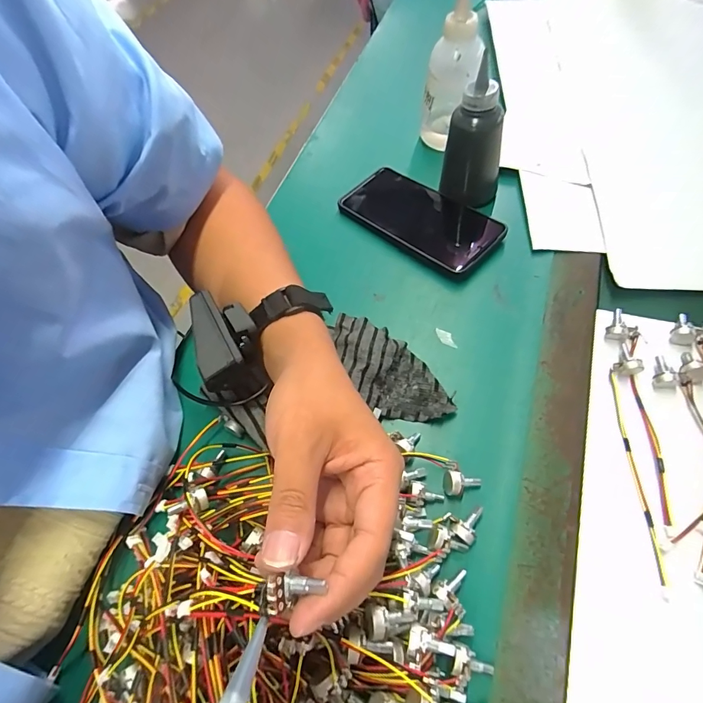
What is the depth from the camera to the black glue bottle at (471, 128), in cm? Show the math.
Opposite edges: (487, 50), (465, 206)
Real span across the line of sight ≈ 15.1 cm
Apparent span = √((487 - 465)² + (206 - 50)²) = 158 px
Focal length ≈ 400 px
Distance from the camera = focal length · real span / apparent span = 400 · 15.1 / 158 = 38.2 cm
